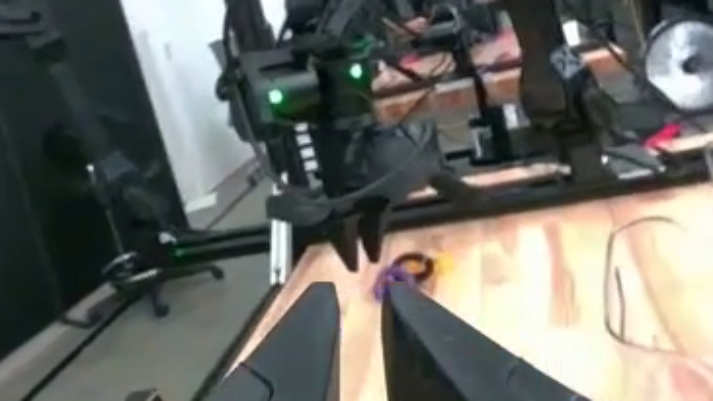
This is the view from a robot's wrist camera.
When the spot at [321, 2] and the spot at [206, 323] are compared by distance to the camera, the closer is the spot at [321, 2].
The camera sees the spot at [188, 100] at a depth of 4.25 m.
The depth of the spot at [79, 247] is 3.27 m.
